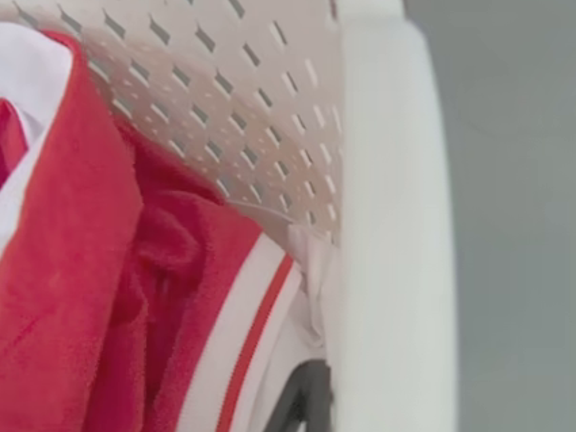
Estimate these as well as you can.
camera to the surface at [209, 142] distance pls Answer: 17.3 centimetres.
Report the depth value at the surface at [546, 56]. Answer: 23.1 centimetres.
Compute the depth of the surface at [152, 103] in camera coordinates. Answer: 17.0 centimetres.
Camera distance of the surface at [111, 393]? Answer: 14.8 centimetres.
